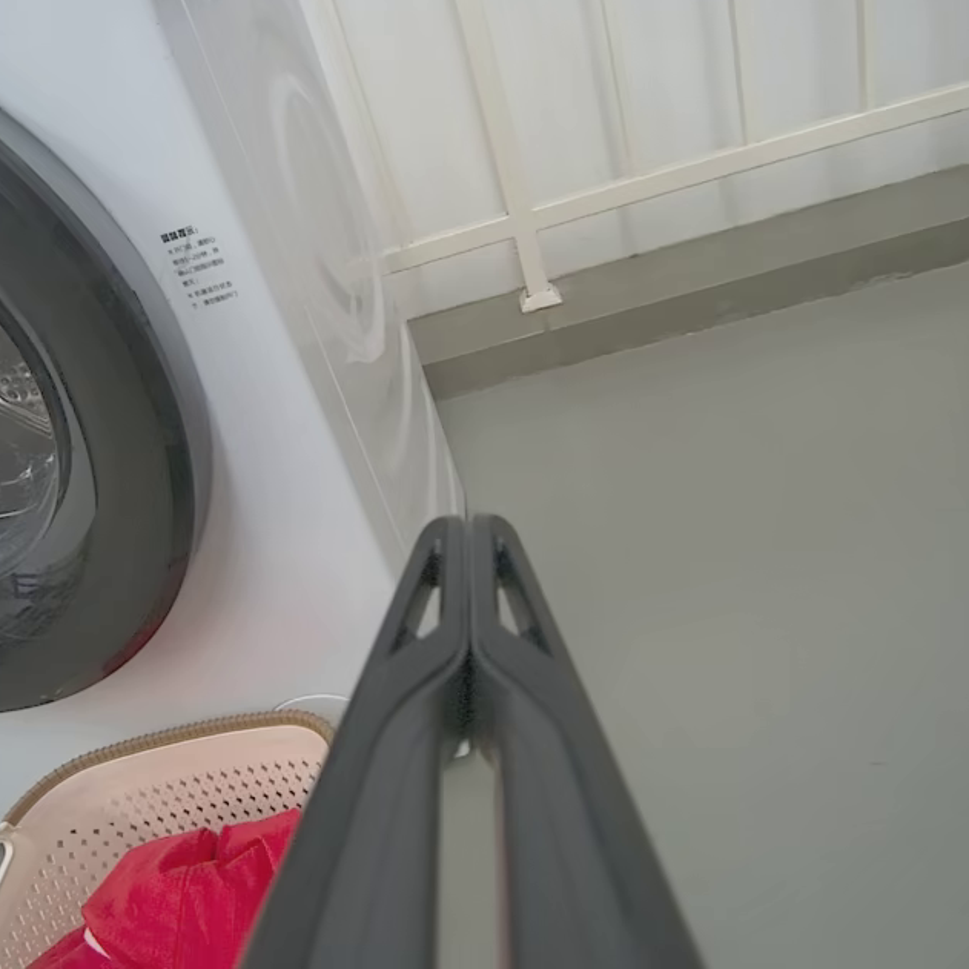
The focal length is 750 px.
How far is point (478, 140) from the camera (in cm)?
119.2
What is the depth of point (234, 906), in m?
0.474
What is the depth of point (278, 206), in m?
0.478
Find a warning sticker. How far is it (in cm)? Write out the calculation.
Pixel: (194, 249)
Endpoints: (184, 227), (217, 305)
Span in the image = sqrt((217 - 184)^2 + (305 - 227)^2) = 85 px
Actual span: about 4.6 cm
Depth = focal length * actual span / span in the image = 750 * 4.6 / 85 = 40.6 cm
